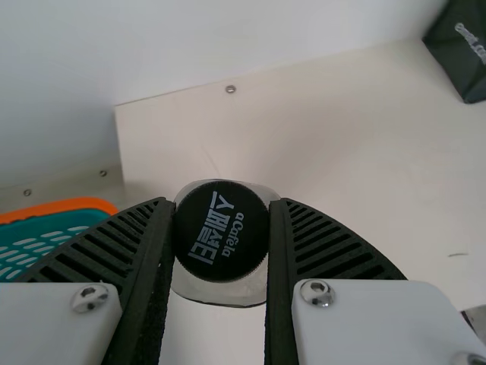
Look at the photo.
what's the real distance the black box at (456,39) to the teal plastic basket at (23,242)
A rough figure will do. 64 centimetres
